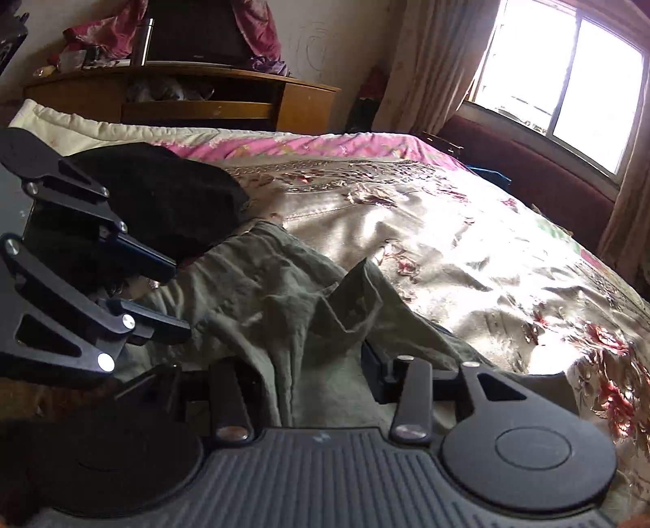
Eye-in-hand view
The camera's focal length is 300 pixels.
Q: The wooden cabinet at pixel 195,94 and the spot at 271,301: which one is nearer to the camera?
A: the spot at 271,301
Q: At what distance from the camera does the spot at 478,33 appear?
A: 1467 millimeters
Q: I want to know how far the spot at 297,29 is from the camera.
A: 1414 millimeters
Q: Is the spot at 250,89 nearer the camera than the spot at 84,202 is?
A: no
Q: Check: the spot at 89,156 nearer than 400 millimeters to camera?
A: yes
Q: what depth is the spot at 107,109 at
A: 656 millimeters
